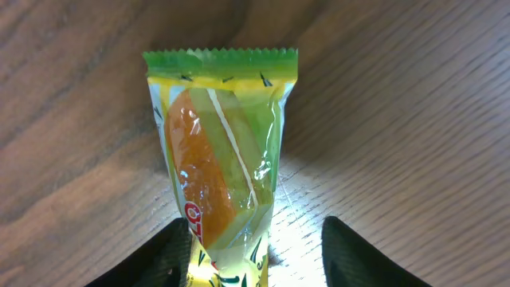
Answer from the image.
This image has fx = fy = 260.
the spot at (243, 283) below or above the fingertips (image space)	below
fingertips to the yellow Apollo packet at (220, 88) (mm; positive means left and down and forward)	(+10, -53, +8)
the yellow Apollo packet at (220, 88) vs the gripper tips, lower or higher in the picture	higher
